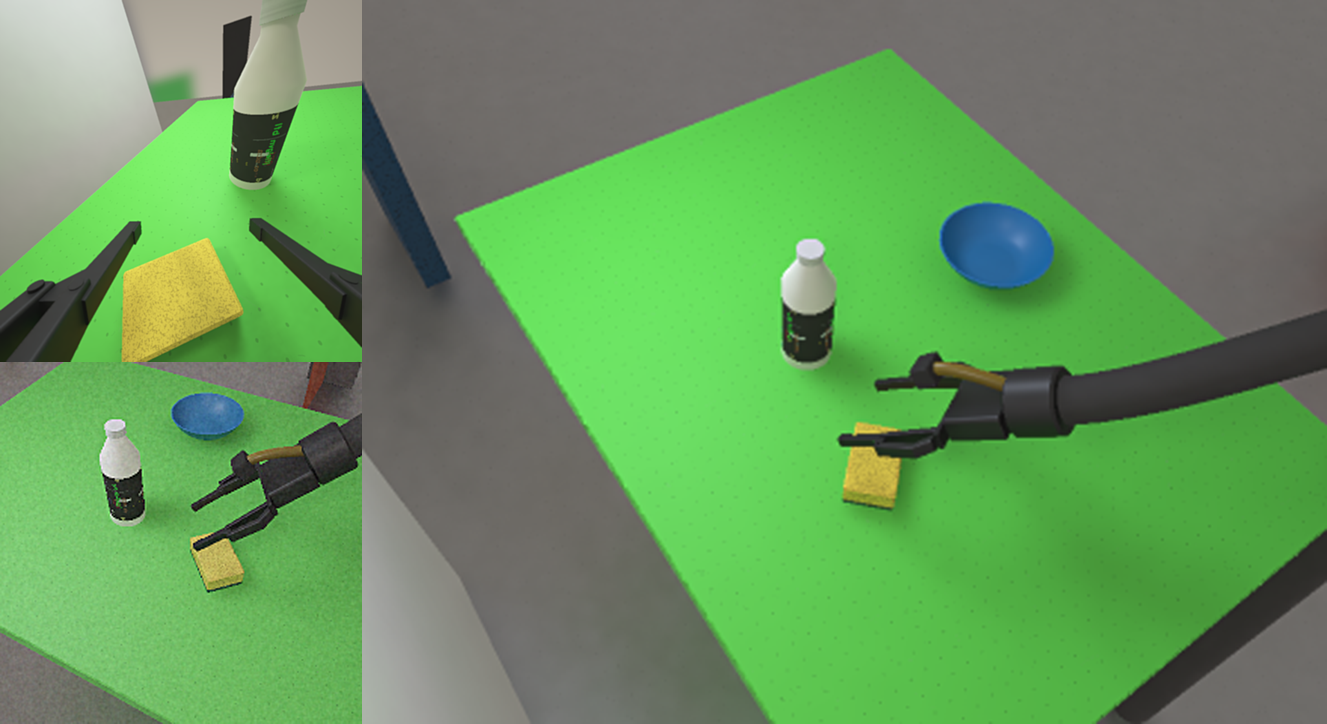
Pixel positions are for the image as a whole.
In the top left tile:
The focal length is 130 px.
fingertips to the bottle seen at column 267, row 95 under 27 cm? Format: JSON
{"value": true}
